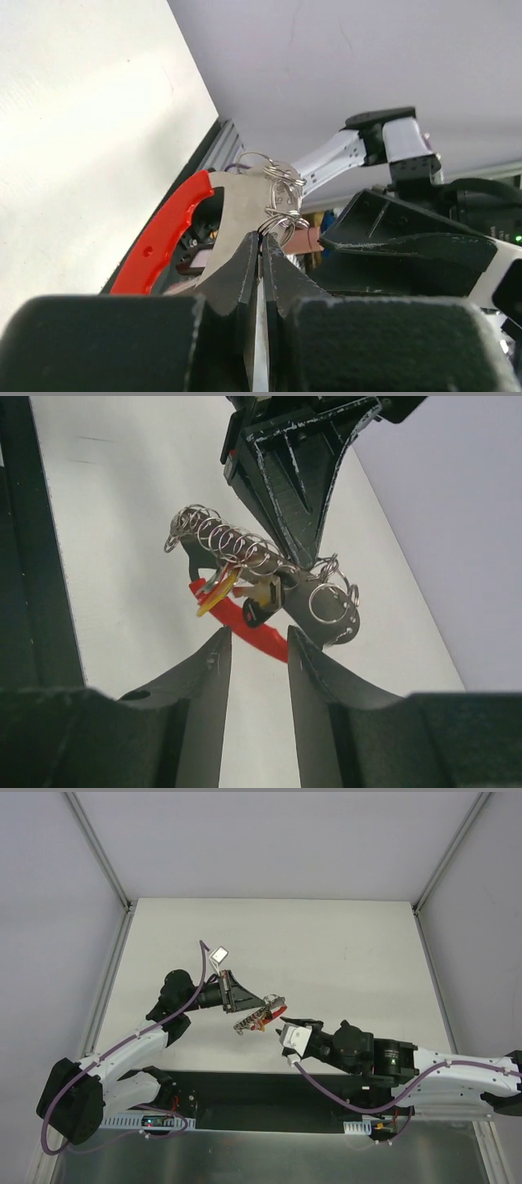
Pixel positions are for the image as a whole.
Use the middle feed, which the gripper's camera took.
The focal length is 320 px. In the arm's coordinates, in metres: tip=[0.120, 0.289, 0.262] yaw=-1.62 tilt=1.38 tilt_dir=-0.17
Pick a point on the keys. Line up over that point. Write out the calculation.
Keys: pixel (261, 600)
Spot straight below the gripper: (139, 701)
Gap right in the image ≈ 0.021 m
Gap up in the image ≈ 0.036 m
Image right, in the arm's axes = (cos(yaw), sin(yaw)) = (cos(-1.62), sin(-1.62)) = (-0.049, -0.999)
Image up, in the arm's axes = (-sin(yaw), cos(yaw)) = (0.999, -0.049)
Move = gap right × image right + gap up × image up = 0.021 × (-0.049, -0.999) + 0.036 × (0.999, -0.049) = (0.035, -0.023) m
New position = tip + move = (0.120, 0.289) + (0.035, -0.023) = (0.155, 0.266) m
Length of the move = √(0.035² + (-0.023)²) = 0.042 m
Lined up before the move (within 0.02 m)? 0.042 ≥ 0.02, so no
